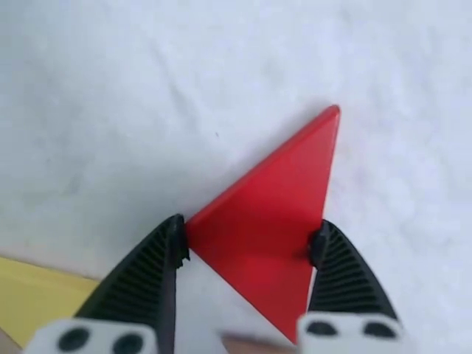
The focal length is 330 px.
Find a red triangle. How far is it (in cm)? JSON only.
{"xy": [251, 232], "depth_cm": 11.7}
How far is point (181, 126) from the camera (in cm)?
11.0
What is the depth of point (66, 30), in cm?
10.1
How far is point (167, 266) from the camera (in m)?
0.10
